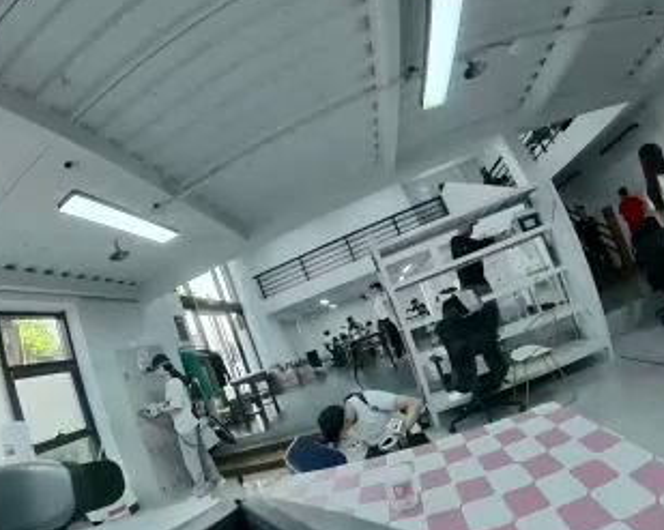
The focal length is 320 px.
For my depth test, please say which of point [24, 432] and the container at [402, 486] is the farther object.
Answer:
point [24, 432]
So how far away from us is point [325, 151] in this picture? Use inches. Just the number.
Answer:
134.2
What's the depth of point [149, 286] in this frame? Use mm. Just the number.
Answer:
4252
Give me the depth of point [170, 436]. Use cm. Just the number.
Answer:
309.5
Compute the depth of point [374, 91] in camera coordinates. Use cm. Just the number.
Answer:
264.9
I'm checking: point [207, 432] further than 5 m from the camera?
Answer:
No
